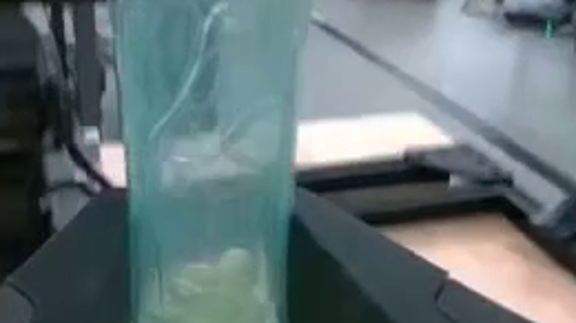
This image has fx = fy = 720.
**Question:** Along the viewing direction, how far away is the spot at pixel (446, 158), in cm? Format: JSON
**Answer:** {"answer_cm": 62.8}

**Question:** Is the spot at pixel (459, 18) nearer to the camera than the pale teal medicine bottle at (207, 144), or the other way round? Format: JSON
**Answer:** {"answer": "pale teal medicine bottle at (207, 144)"}

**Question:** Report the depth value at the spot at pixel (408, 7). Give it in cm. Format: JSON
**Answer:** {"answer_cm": 440.6}

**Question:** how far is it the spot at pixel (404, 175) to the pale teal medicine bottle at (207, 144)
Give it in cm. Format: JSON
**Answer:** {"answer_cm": 53.3}

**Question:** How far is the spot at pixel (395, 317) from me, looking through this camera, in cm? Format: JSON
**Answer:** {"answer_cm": 7.5}

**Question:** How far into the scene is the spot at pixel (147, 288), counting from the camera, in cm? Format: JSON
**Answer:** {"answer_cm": 9.7}

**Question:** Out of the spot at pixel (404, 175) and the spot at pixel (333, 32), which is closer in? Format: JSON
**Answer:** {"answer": "spot at pixel (404, 175)"}

